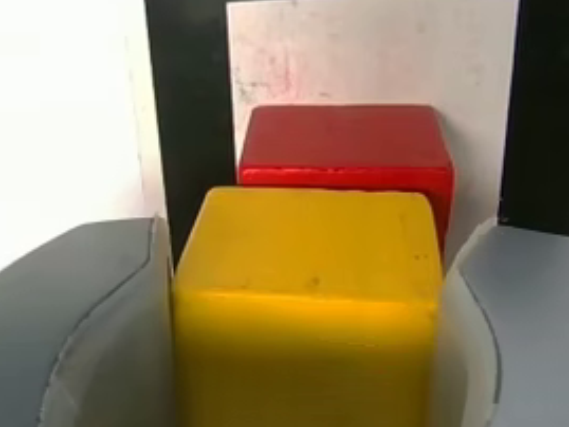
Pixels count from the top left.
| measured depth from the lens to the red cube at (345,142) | 17.2 cm |
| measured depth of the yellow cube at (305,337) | 11.6 cm |
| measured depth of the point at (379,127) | 18.0 cm |
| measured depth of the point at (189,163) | 20.2 cm |
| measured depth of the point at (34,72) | 19.3 cm |
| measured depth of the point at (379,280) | 12.2 cm |
